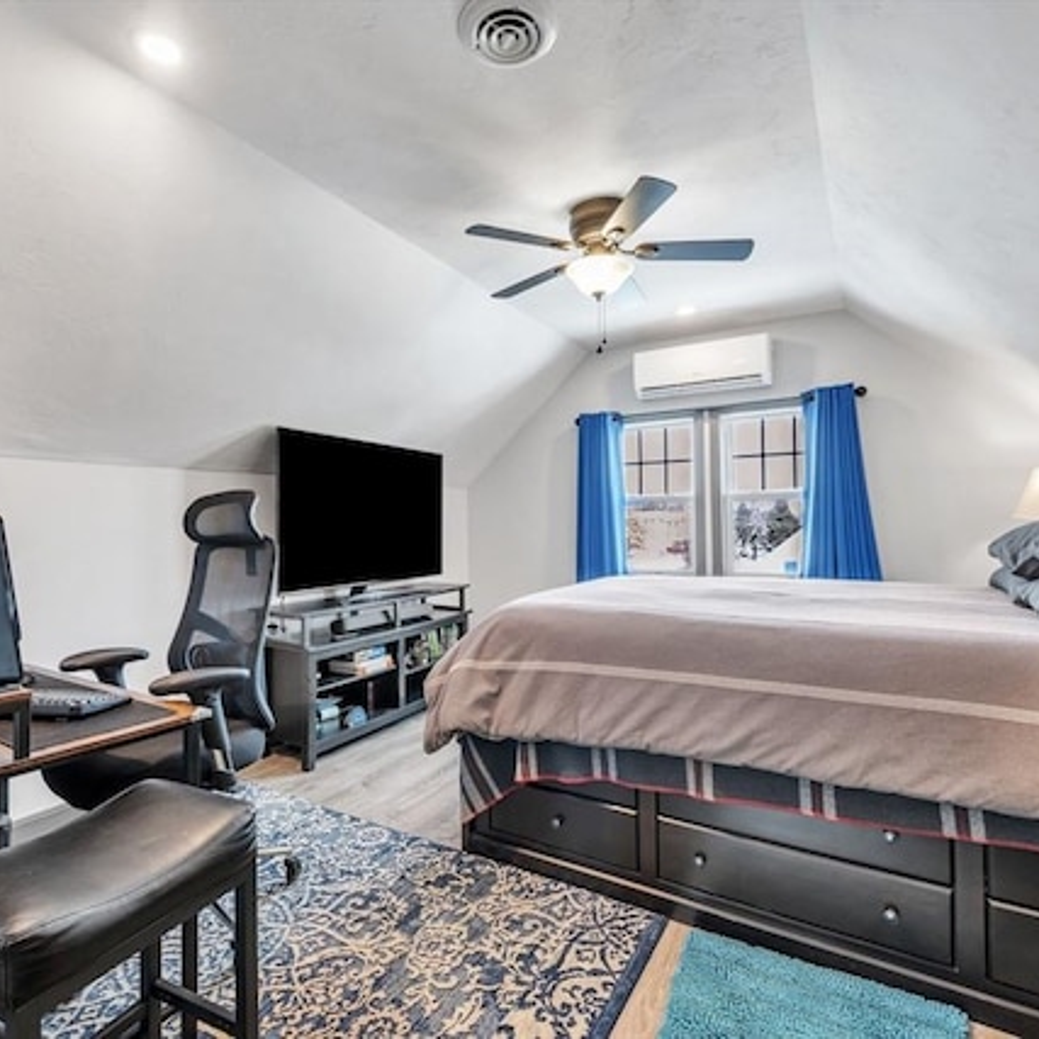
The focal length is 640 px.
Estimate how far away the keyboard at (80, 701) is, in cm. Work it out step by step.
Opposite edges: (30, 698), (130, 700)
True span ≈ 25.3 cm
Apparent span = √((130 - 30)² + (700 - 698)²) = 100 px
Distance = focal length × true span / apparent span = 640 × 25.3 / 100 = 161.9 cm
